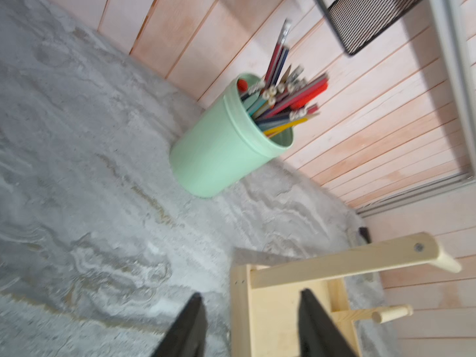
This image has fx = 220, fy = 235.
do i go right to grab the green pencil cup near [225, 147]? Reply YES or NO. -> NO
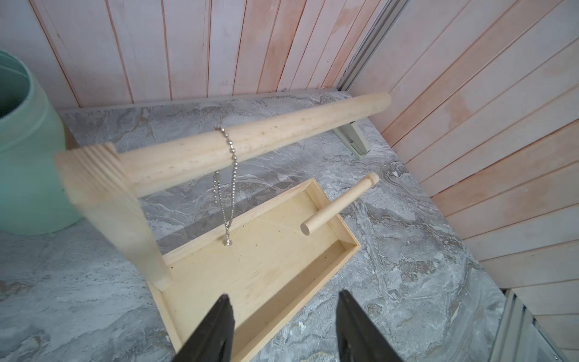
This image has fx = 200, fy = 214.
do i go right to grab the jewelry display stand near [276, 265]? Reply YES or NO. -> NO
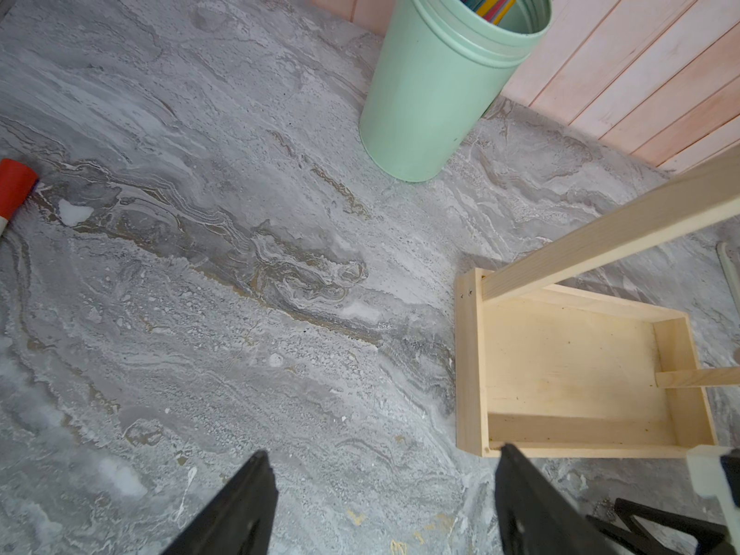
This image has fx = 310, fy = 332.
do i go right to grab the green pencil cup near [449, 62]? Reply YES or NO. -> YES
